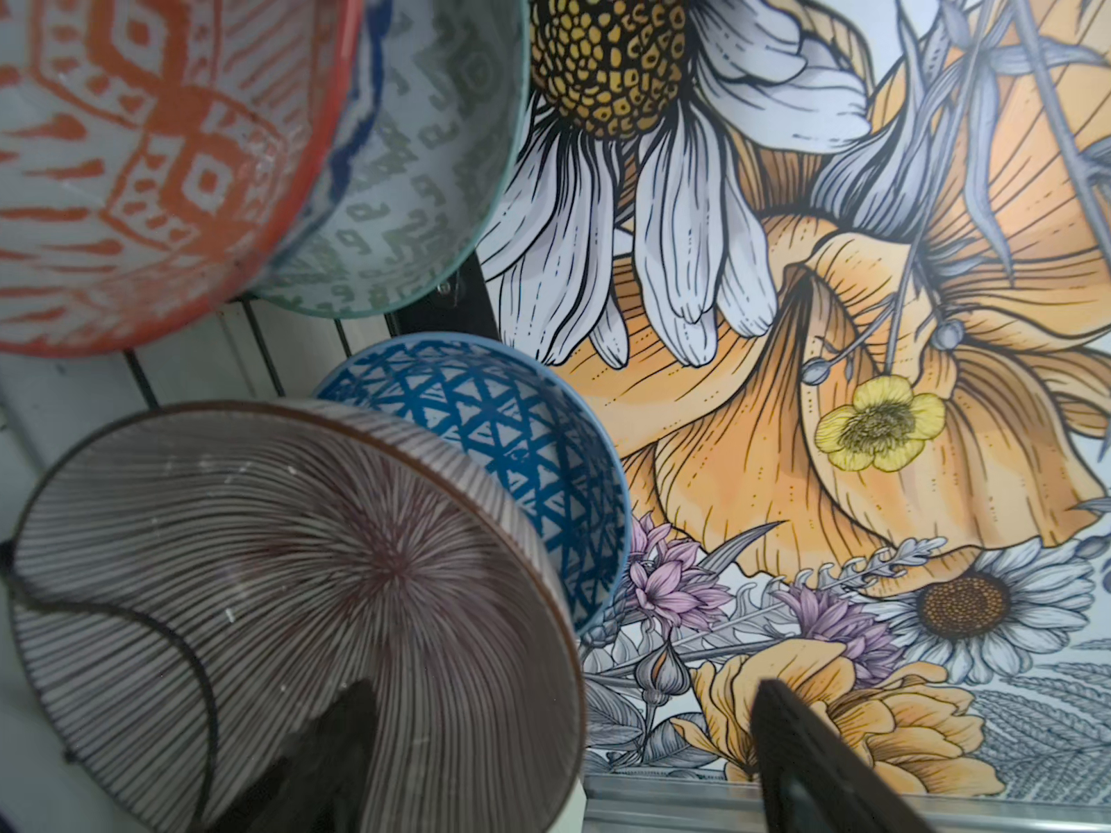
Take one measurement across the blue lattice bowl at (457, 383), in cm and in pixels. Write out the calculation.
True size ≈ 9.9 cm
Opposite edges: (386, 341), (627, 557)
Size in pixels = √((627 - 386)² + (557 - 341)²) = 324 px
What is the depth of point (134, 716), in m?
0.104
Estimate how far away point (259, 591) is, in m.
0.128
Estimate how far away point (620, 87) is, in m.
0.230
